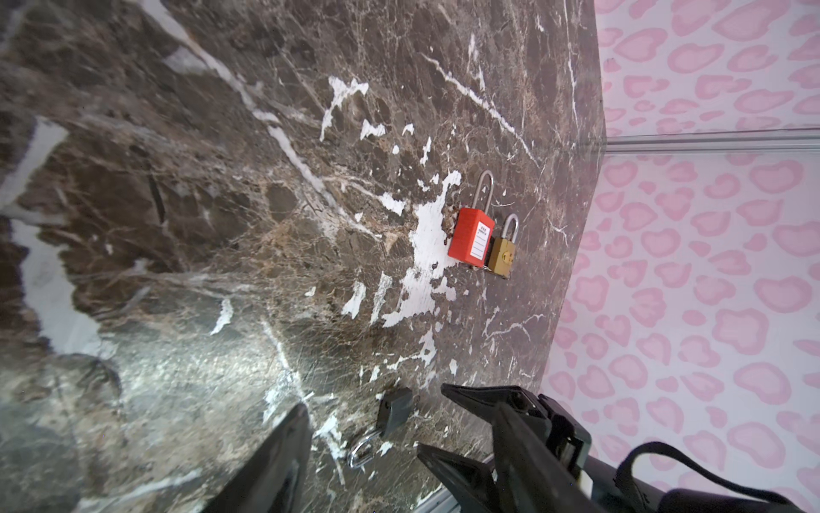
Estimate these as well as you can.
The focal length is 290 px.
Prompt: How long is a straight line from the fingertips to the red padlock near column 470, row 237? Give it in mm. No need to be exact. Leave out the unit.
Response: 189

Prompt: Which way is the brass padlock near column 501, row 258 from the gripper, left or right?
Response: right

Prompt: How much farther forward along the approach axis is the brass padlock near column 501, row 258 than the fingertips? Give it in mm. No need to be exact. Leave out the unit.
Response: 232

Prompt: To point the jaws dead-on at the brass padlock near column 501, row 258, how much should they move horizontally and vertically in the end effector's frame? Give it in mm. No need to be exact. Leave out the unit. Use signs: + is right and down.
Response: [122, 63]

